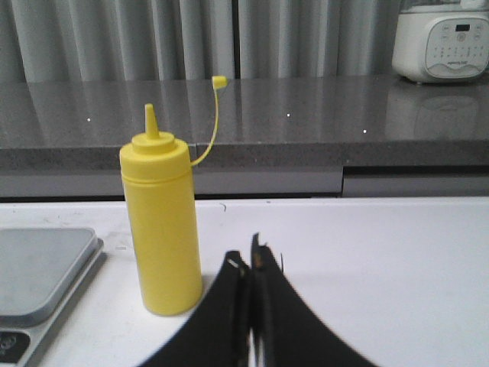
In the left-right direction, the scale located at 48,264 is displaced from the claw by 209 mm left.
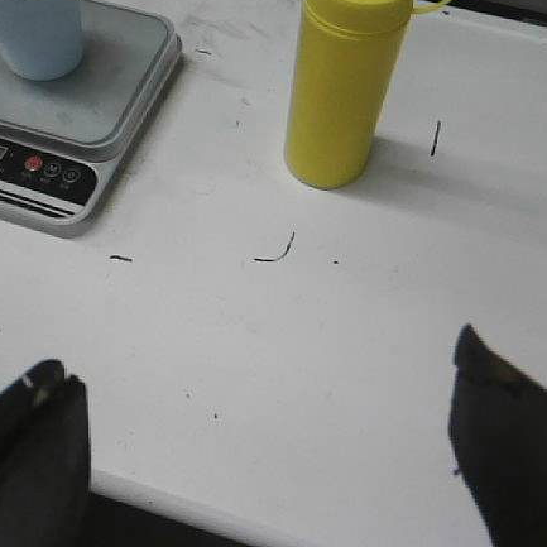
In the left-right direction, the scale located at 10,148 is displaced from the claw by 178 mm left.
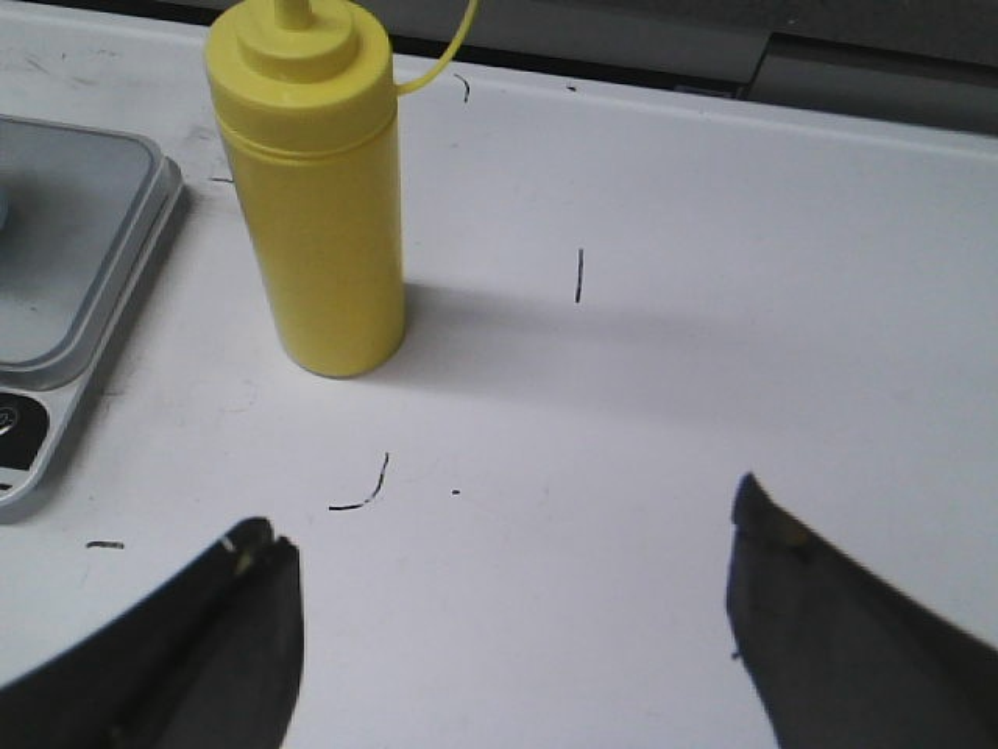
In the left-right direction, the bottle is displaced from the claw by 63 mm left.
